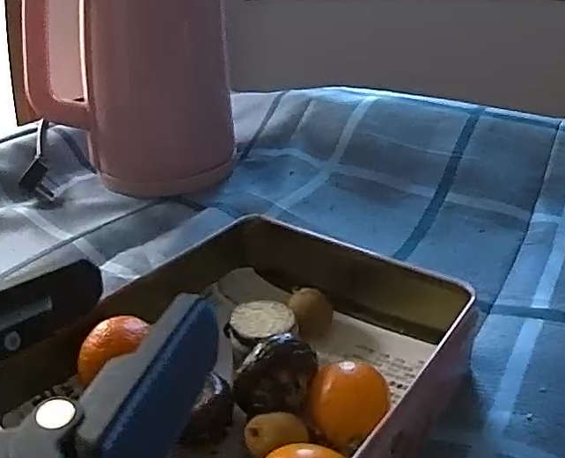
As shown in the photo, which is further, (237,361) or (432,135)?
(432,135)

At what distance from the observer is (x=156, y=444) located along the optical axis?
0.307ft

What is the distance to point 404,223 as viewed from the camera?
0.40m

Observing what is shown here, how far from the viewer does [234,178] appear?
49.2 cm

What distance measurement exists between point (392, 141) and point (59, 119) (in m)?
0.30

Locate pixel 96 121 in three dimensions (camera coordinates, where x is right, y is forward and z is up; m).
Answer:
(-0.169, 0.455, 0.088)

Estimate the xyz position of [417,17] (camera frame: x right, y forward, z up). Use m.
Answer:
(0.354, 1.351, 0.575)

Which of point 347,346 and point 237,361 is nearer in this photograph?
point 237,361

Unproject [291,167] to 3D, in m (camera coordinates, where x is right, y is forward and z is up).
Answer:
(0.008, 0.477, 0.054)

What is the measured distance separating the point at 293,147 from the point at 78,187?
0.21 metres

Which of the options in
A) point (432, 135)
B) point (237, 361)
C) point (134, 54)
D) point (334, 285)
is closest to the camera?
point (237, 361)

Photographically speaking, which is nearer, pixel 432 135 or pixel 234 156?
pixel 432 135

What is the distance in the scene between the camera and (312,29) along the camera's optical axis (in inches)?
49.39

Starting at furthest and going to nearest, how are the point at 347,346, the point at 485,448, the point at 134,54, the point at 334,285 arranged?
the point at 134,54 > the point at 334,285 > the point at 347,346 > the point at 485,448

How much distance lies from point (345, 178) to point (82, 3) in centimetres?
27.5

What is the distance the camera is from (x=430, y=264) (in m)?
0.35

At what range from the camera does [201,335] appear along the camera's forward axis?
115mm

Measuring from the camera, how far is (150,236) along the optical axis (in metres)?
0.40

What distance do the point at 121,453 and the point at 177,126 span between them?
0.39 metres

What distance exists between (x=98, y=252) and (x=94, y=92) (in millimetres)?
152

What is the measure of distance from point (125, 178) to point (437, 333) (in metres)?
0.30

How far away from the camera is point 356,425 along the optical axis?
214 mm

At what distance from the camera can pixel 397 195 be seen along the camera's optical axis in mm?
426
